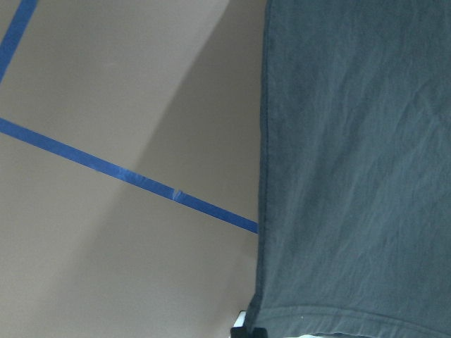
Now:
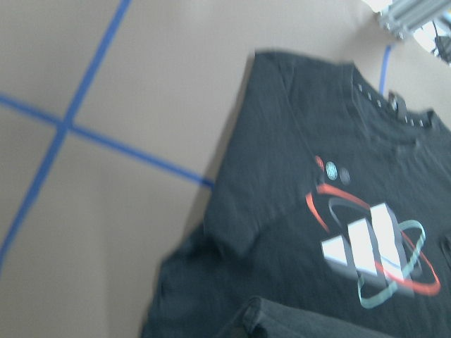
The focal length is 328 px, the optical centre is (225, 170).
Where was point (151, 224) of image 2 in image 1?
out of view
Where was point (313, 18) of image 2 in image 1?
out of view
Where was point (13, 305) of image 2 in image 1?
out of view
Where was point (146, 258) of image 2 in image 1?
out of view
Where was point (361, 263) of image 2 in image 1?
out of view
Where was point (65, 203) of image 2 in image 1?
out of view
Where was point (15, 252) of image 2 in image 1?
out of view
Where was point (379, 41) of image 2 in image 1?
out of view
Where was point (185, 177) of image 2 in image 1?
out of view
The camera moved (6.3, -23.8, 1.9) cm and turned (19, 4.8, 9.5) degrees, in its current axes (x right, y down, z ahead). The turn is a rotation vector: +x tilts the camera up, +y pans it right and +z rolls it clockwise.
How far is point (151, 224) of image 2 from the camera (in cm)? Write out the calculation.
Same point in image 1: out of view, so can't triangulate
Estimated depth ≈ 34.6 cm
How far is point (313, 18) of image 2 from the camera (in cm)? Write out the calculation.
Same point in image 1: out of view, so can't triangulate
Estimated depth ≈ 50.7 cm
